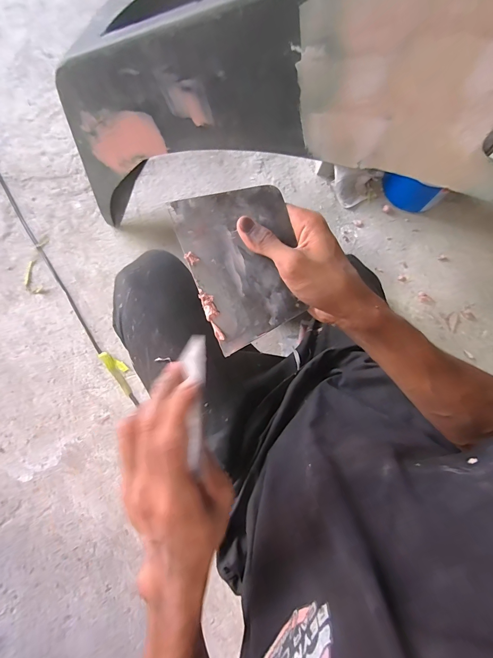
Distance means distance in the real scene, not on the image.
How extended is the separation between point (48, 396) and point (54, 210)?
0.489 meters

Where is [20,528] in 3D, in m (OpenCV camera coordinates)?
(-0.514, 0.453, 0.739)

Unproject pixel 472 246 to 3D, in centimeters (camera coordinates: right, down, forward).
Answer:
(61.1, -22.2, 87.9)

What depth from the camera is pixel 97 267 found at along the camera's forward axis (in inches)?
33.11

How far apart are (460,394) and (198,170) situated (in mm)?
843

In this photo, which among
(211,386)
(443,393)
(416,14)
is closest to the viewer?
(416,14)

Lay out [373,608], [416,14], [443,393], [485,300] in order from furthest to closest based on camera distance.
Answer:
1. [485,300]
2. [443,393]
3. [416,14]
4. [373,608]

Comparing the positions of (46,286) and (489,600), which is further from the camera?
(46,286)

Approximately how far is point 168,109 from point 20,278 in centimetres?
64.6

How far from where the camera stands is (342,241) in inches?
33.77

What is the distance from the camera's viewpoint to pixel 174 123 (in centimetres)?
43.2

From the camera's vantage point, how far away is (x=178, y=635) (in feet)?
0.842

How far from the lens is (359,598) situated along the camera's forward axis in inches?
7.92

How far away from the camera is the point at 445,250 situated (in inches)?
34.81

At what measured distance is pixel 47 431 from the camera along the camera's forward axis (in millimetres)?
761

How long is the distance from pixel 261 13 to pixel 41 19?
1307 mm

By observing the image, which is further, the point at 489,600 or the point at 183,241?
the point at 183,241

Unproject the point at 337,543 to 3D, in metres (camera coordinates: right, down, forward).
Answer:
(0.070, 0.166, 0.251)

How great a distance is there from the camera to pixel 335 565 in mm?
238

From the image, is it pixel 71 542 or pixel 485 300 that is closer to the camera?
pixel 71 542

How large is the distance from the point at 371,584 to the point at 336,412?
0.271 m

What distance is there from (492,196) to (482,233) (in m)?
0.661

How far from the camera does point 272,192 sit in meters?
0.284
